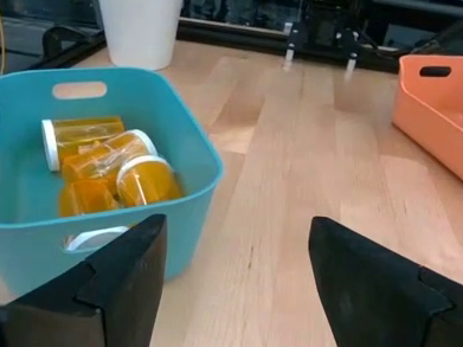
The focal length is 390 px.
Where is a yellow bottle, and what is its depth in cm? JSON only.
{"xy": [147, 182], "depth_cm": 29.1}
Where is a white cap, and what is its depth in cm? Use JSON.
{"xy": [47, 124], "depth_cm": 33.2}
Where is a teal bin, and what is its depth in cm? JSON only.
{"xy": [18, 227], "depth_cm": 18.6}
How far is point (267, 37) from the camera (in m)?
0.754
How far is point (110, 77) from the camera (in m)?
0.365
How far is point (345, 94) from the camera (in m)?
0.588
